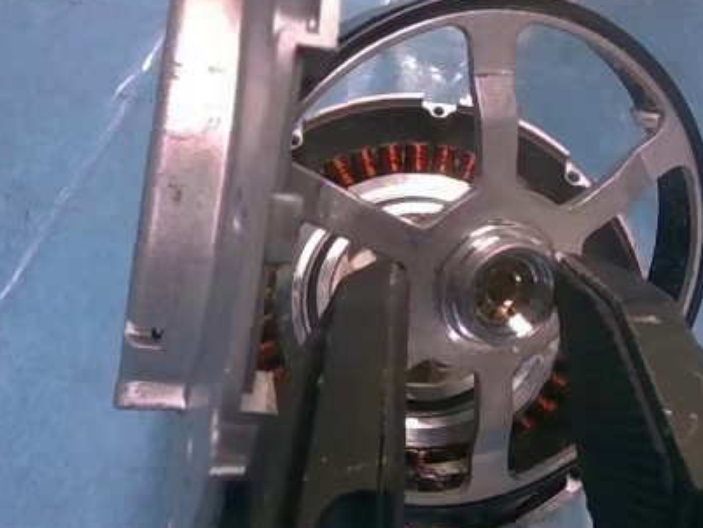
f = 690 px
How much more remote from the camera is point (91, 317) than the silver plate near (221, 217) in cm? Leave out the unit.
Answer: 9.1
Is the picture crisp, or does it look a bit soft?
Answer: A bit soft
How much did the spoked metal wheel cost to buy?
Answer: The photo can't tell me what the spoked metal wheel cost.
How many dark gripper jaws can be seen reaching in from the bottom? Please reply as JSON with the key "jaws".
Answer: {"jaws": 2}
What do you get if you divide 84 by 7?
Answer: Dividing 84 by 7 gives 12.
